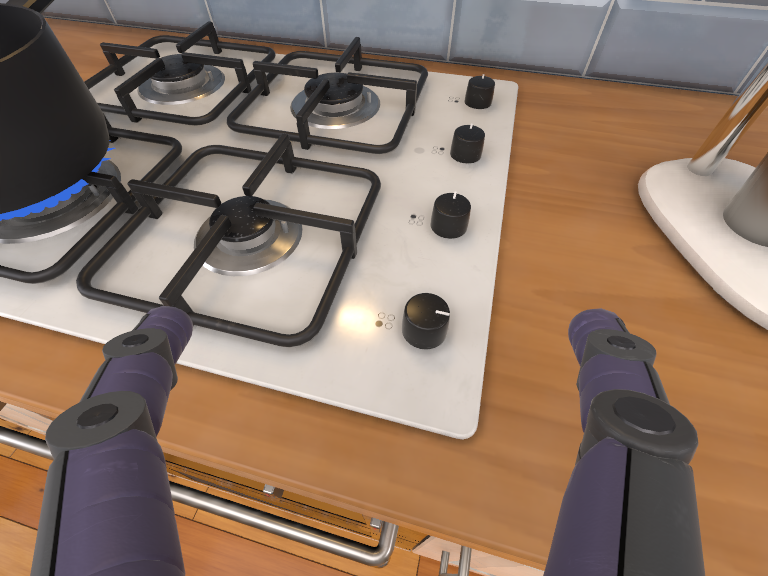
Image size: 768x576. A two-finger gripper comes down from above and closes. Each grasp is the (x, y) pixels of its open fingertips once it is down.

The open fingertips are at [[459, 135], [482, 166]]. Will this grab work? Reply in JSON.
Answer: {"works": true}

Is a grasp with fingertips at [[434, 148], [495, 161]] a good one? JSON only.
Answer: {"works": true}

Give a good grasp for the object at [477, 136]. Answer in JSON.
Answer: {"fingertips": [[442, 147], [490, 154]]}

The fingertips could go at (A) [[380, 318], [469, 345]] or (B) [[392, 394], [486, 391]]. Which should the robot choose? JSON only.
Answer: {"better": "A", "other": "misses"}

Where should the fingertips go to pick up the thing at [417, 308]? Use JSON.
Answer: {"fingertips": [[389, 321], [461, 333]]}

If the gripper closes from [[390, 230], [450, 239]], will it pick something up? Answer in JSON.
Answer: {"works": false, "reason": "finger_hits_object"}

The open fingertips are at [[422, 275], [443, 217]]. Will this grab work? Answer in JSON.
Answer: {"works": false, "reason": "finger_hits_object"}

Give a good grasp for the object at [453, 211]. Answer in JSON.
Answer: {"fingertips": [[420, 218], [479, 226]]}

